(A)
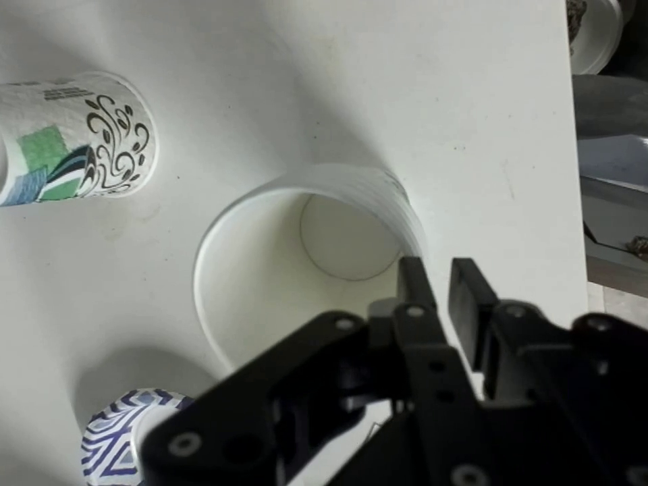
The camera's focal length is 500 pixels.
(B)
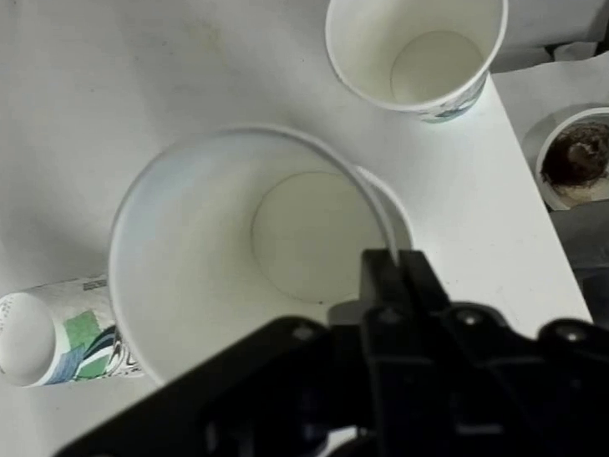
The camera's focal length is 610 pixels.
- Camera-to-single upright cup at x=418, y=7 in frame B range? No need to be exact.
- 37 centimeters
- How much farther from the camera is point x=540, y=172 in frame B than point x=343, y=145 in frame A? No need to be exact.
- 51 centimeters
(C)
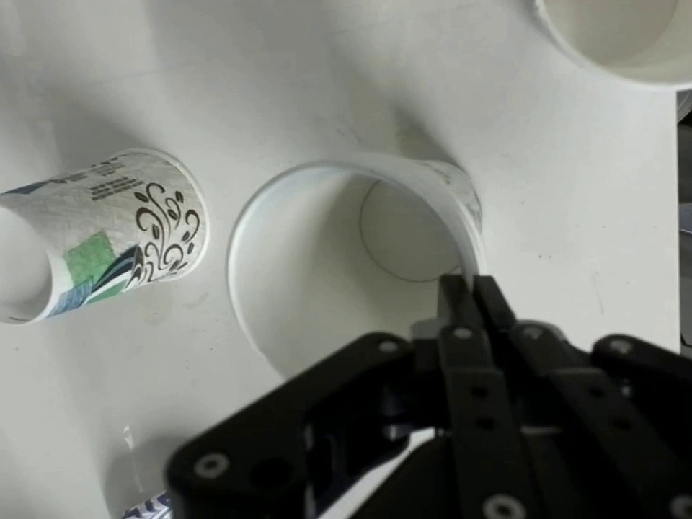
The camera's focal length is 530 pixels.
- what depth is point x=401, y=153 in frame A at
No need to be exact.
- 32 centimeters
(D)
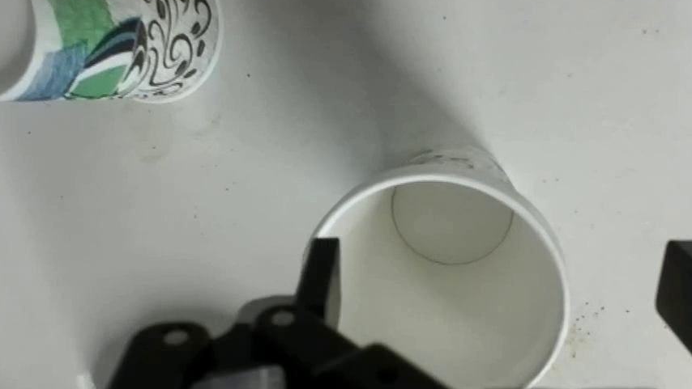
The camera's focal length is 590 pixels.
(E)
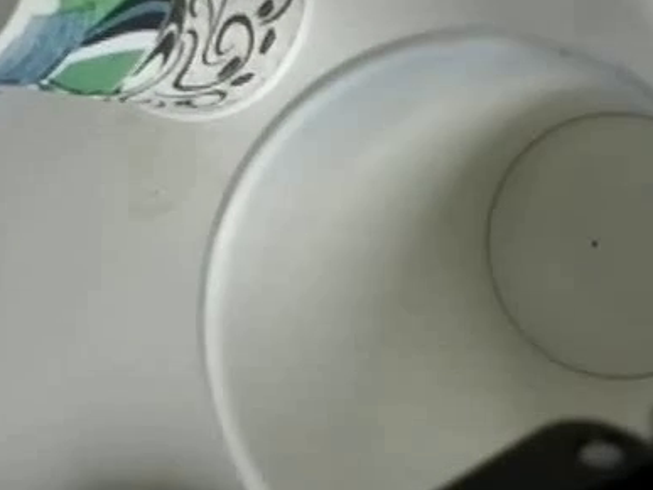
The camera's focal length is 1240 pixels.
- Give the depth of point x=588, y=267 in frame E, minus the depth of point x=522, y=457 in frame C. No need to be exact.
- 18 centimeters
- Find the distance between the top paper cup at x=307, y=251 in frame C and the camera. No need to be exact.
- 23 centimeters
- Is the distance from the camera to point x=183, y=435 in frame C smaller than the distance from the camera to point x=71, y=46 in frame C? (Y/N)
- N
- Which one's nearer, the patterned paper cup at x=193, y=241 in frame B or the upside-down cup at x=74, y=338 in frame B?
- the patterned paper cup
